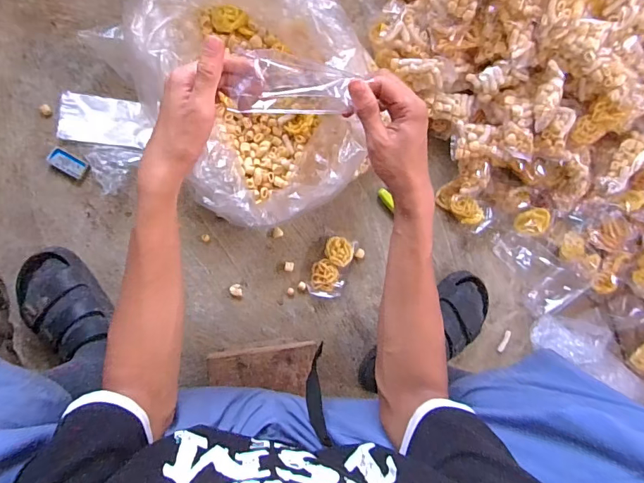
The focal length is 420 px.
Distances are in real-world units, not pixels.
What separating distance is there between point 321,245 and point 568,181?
1.481ft

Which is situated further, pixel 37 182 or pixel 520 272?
pixel 520 272

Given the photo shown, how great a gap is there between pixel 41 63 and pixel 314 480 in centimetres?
70.8

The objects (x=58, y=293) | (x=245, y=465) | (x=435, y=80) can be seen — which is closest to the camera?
(x=245, y=465)

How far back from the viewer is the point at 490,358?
0.783 m

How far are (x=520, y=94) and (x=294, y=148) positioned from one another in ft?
1.255

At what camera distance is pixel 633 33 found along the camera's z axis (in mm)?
660

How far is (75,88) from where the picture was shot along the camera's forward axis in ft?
2.168

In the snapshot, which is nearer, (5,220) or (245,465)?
(245,465)

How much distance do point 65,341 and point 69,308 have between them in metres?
0.048

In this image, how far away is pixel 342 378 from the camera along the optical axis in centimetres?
74.5

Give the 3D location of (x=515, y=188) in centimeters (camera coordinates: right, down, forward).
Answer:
(35.5, -9.8, 77.0)

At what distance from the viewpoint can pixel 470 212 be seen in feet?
2.450

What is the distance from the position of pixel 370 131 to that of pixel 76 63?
1.755 feet

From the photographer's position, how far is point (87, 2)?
661 mm

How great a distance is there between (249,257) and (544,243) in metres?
0.542

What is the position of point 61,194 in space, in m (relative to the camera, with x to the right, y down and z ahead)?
(-0.408, -0.073, 0.658)

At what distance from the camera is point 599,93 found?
2.218 feet

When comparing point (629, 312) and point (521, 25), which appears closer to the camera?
point (521, 25)

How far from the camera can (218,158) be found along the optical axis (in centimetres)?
62.0

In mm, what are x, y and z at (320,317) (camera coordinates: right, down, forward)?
(-3, 134, 733)

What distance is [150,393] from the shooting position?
1.350 ft

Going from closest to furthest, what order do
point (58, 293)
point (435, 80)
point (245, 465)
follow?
point (245, 465)
point (58, 293)
point (435, 80)
